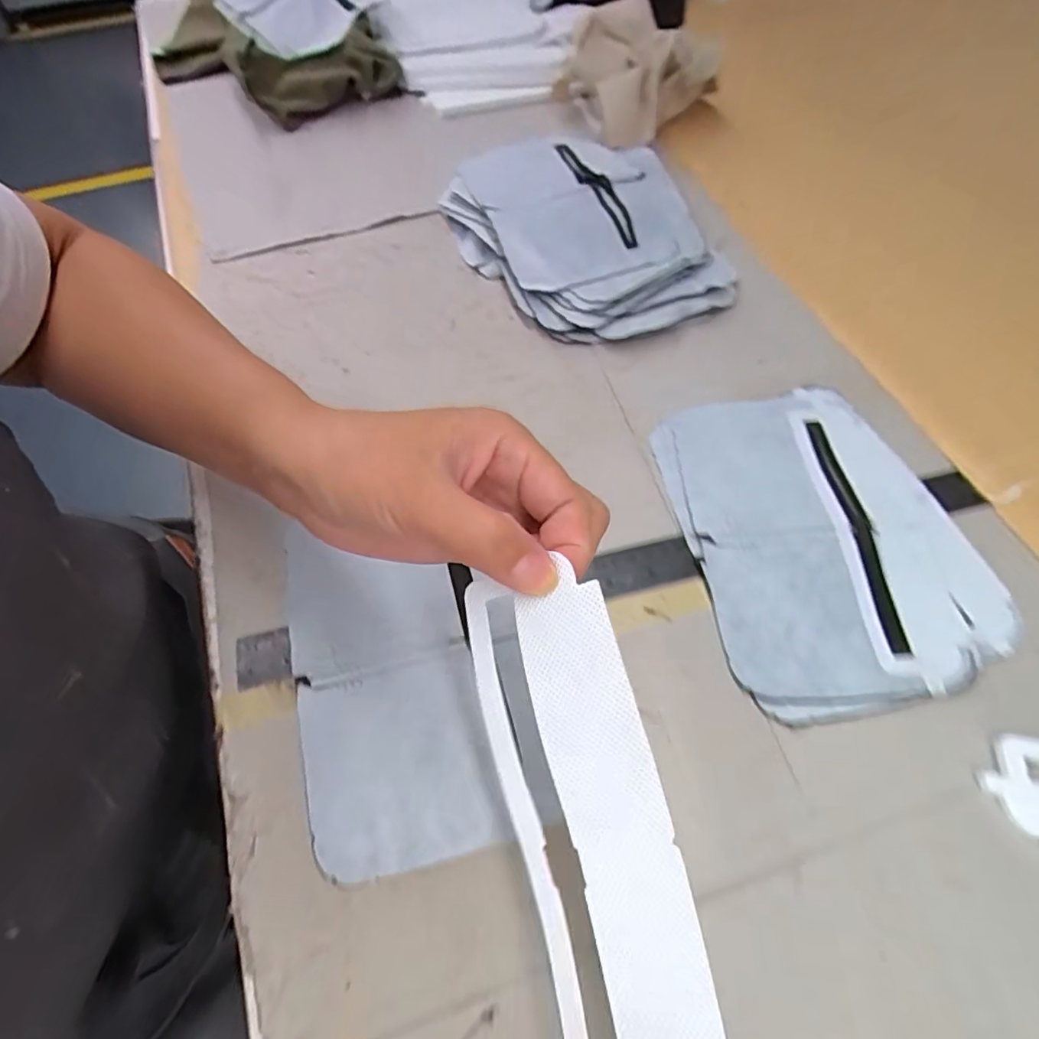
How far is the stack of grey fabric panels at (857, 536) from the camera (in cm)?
34.3
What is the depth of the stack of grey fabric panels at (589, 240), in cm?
47.6
